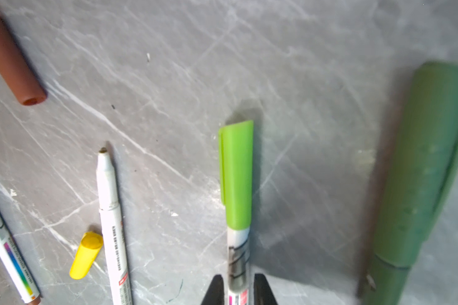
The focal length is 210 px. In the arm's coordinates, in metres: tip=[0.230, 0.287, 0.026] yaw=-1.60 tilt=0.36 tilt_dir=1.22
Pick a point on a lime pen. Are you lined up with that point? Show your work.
Lime pen: pixel (238, 243)
Spot straight below the gripper: (238, 281)
Gap right in the image ~ 0.000 m
Gap up in the image ~ 0.019 m
Image right, in the arm's axes = (cos(yaw), sin(yaw)) = (cos(-1.60), sin(-1.60)) = (-0.029, -1.000)
Image up, in the arm's axes = (-sin(yaw), cos(yaw)) = (1.000, -0.029)
Move = gap right * image right + gap up * image up = 0.000 * (-0.029, -1.000) + 0.019 * (1.000, -0.029) = (0.019, -0.001) m
New position = tip + move = (0.230, 0.287) + (0.019, -0.001) = (0.249, 0.286) m
Distance to move = sqrt(0.019**2 + (-0.001)**2) = 0.019 m
Lined up (within 0.02 m)? 0.019 < 0.02, so yes
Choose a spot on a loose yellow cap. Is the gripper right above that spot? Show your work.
Loose yellow cap: pixel (86, 255)
Spot straight below the gripper: (238, 281)
Gap right in the image ~ -0.097 m
Gap up in the image ~ -0.013 m (measured parallel to the ground, though from here the point appears above the landing spot)
Image right, in the arm's axes = (cos(yaw), sin(yaw)) = (cos(-1.60), sin(-1.60)) = (-0.029, -1.000)
Image up, in the arm's axes = (-sin(yaw), cos(yaw)) = (1.000, -0.029)
Move = gap right * image right + gap up * image up = -0.097 * (-0.029, -1.000) + (-0.013) * (1.000, -0.029) = (-0.010, 0.097) m
New position = tip + move = (0.230, 0.287) + (-0.010, 0.097) = (0.220, 0.384) m
Distance to move = sqrt((-0.010)**2 + 0.097**2) = 0.098 m
Lined up (within 0.02 m)? 0.098 >= 0.02, so no
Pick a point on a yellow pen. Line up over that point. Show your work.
Yellow pen: pixel (114, 237)
Spot straight below the gripper: (238, 281)
Gap right in the image ~ -0.074 m
Gap up in the image ~ 0.004 m
Image right, in the arm's axes = (cos(yaw), sin(yaw)) = (cos(-1.60), sin(-1.60)) = (-0.029, -1.000)
Image up, in the arm's axes = (-sin(yaw), cos(yaw)) = (1.000, -0.029)
Move = gap right * image right + gap up * image up = -0.074 * (-0.029, -1.000) + 0.004 * (1.000, -0.029) = (0.006, 0.074) m
New position = tip + move = (0.230, 0.287) + (0.006, 0.074) = (0.236, 0.361) m
Distance to move = sqrt(0.006**2 + 0.074**2) = 0.074 m
Lined up before moving (within 0.02 m)? 0.074 >= 0.02, so no
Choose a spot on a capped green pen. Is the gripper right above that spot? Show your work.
Capped green pen: pixel (421, 195)
Spot straight below the gripper: (238, 281)
Gap right in the image ~ 0.059 m
Gap up in the image ~ 0.051 m
Image right, in the arm's axes = (cos(yaw), sin(yaw)) = (cos(-1.60), sin(-1.60)) = (-0.029, -1.000)
Image up, in the arm's axes = (-sin(yaw), cos(yaw)) = (1.000, -0.029)
Move = gap right * image right + gap up * image up = 0.059 * (-0.029, -1.000) + 0.051 * (1.000, -0.029) = (0.049, -0.060) m
New position = tip + move = (0.230, 0.287) + (0.049, -0.060) = (0.279, 0.227) m
Distance to move = sqrt(0.049**2 + (-0.060)**2) = 0.077 m
Lined up (within 0.02 m)? 0.077 >= 0.02, so no
